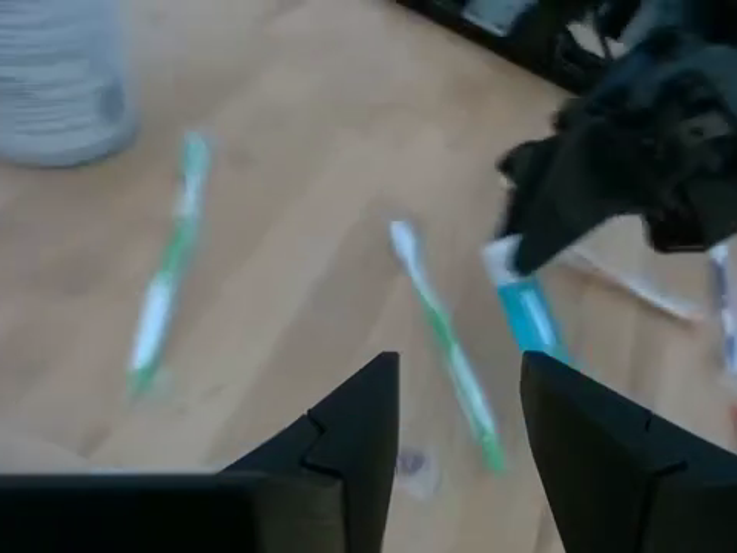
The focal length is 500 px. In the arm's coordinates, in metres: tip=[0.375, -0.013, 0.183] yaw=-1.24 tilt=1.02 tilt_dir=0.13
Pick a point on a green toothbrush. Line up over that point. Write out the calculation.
Green toothbrush: at (446, 346)
Spot straight below the gripper: (319, 526)
Error right in the picture: about 0.069 m
Error up in the picture: about 0.111 m
Picture right, in the arm's axes = (cos(yaw), sin(yaw)) = (cos(-1.24), sin(-1.24)) = (0.325, -0.946)
Picture up, in the arm's axes = (-sin(yaw), cos(yaw)) = (0.946, 0.325)
Move = error right * picture right + error up * picture up = 0.069 * (0.325, -0.946) + 0.111 * (0.946, 0.325) = (0.127, -0.029) m
New position = tip + move = (0.375, -0.013) + (0.127, -0.029) = (0.502, -0.042) m
Length of the move = sqrt(0.127^2 + (-0.029)^2) = 0.130 m
Lined up before the move (within 0.02 m)? 0.130 >= 0.02, so no
